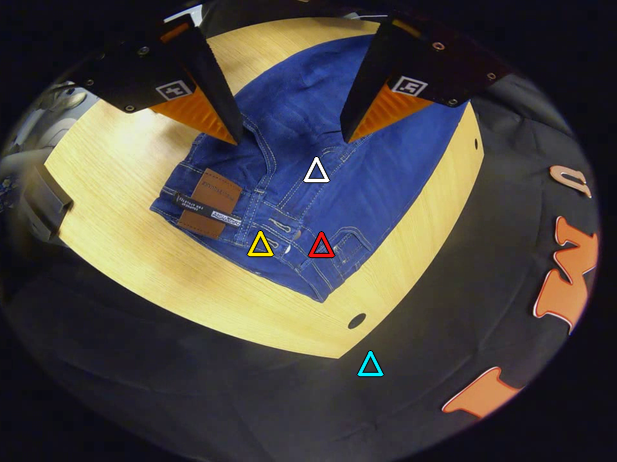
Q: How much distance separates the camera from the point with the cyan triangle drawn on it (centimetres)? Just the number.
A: 37.5
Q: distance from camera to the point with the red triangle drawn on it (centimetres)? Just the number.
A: 24.2
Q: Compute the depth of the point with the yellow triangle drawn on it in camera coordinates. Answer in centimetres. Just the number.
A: 18.7
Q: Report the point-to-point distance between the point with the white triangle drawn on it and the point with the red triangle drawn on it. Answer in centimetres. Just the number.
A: 10.0
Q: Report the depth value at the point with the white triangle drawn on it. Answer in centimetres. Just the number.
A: 19.3
